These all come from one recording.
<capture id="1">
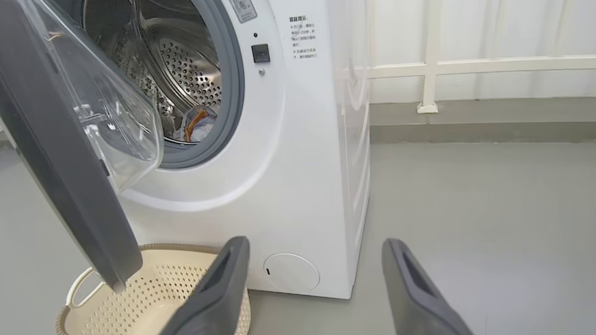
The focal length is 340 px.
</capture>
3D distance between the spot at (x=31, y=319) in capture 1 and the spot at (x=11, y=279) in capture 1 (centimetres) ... 19.9
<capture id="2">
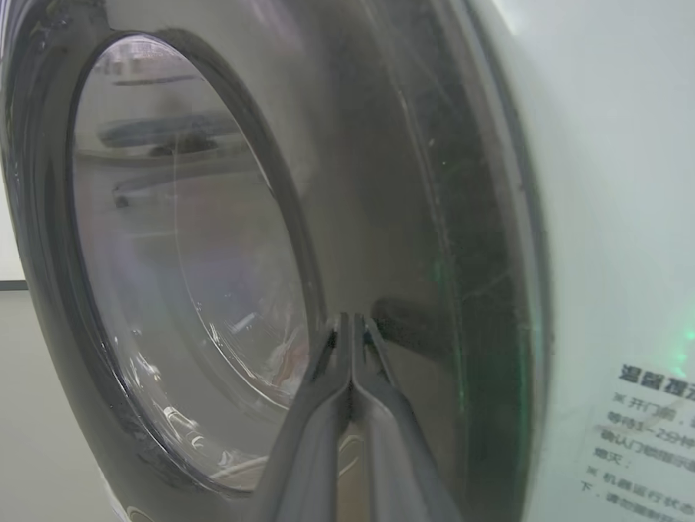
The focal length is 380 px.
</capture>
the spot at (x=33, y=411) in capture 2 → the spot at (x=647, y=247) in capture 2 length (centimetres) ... 97.1
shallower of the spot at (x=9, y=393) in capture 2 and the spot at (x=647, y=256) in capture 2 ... spot at (x=647, y=256) in capture 2
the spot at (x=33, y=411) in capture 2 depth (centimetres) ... 70.4
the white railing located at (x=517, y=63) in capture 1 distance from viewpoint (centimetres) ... 105.8
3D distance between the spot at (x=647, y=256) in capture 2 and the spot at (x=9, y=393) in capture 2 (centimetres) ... 105.0
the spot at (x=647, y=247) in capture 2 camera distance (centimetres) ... 7.3
